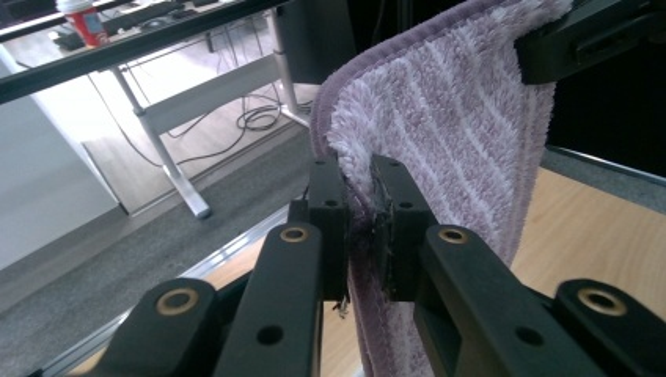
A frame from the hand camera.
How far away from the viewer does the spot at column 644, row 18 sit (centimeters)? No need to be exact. The depth is 12 cm.
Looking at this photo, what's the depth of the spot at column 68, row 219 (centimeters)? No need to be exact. The camera is 139 cm from the spot at column 68, row 219.
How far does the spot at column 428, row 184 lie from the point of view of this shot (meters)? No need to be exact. Approximately 0.13 m.
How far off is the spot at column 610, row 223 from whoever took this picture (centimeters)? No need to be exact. 45 cm.
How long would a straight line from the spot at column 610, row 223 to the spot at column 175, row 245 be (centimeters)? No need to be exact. Straight line: 138 cm.
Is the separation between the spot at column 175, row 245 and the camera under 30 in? Nope
